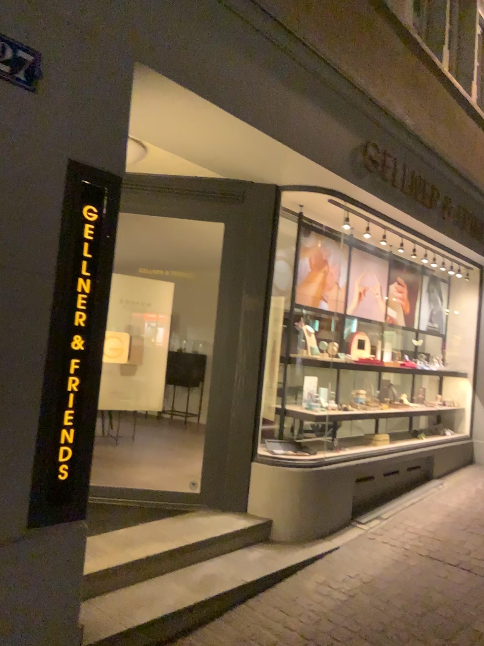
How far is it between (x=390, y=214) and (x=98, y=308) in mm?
2873

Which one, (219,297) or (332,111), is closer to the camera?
(332,111)

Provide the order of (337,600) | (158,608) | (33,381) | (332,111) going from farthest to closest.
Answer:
(332,111) > (337,600) > (158,608) > (33,381)

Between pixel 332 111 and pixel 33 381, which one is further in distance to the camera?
pixel 332 111

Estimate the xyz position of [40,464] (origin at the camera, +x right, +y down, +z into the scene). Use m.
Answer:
(-0.77, 0.57, 2.07)

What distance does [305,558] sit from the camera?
339cm

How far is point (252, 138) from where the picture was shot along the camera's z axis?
3.07 meters

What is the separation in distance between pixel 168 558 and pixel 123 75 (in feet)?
8.18

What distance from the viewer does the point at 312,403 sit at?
438cm

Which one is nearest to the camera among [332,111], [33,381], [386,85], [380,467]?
[33,381]

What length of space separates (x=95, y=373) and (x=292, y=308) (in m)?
2.25

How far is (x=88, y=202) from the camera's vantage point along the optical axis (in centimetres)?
221

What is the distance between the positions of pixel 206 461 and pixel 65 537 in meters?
1.74

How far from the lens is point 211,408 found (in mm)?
3826

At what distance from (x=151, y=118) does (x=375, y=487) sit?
3.42 metres

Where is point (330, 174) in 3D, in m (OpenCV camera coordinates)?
(0.59, -0.94, 3.59)

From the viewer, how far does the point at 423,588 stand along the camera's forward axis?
3172mm

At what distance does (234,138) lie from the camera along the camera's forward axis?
3.09m

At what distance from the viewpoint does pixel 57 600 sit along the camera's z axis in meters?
2.12

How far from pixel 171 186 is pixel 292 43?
125 centimetres

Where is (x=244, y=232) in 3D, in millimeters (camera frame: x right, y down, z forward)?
(25, -607, 3922)

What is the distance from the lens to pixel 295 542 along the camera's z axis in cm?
363

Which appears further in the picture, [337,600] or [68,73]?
[337,600]
